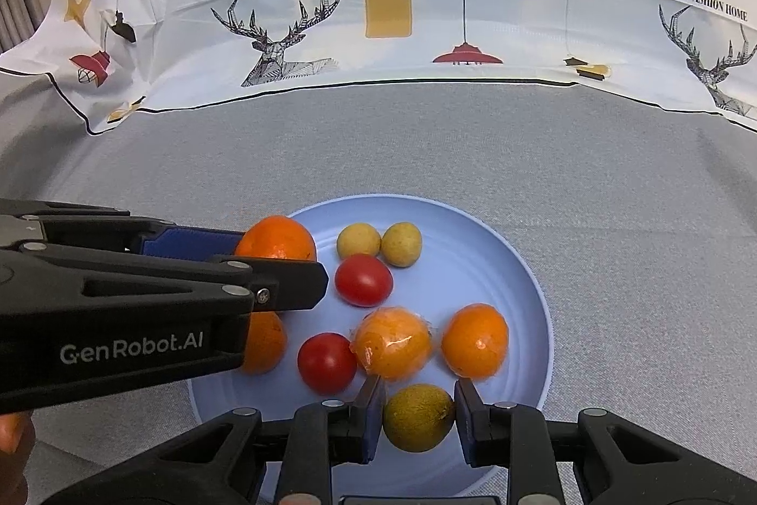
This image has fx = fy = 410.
- To grasp the small yellow fruit at 401,242, what opening width is needed, in inches? No need to be exact. Reply in plain English.
- Approximately 1 inch.
- Looking at this photo, what's the depth of the small yellow fruit at 401,242, in inches? No need to be exact. Reply in plain English.
- I'd say 10 inches.
- Depth estimate for the light blue plate at 467,264, please. I need it in inches. No need to be exact. Reply in plain English.
- Depth: 10 inches.
